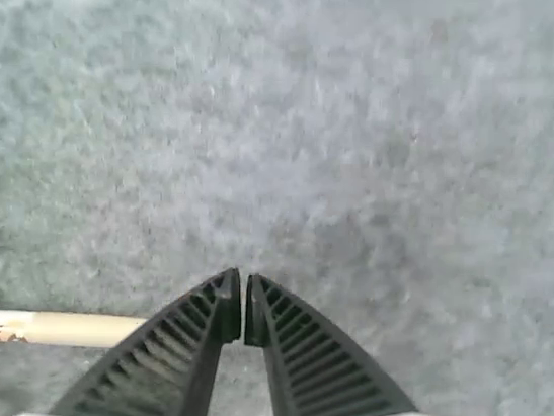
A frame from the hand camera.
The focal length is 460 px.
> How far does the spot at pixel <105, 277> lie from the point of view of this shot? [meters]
0.178
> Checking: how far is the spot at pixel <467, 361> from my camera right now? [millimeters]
185
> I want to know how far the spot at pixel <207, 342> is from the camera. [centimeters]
10.7
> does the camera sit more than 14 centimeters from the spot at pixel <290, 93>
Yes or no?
yes
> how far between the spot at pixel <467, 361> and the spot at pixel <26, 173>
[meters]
0.194
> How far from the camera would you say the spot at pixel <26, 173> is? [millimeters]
186
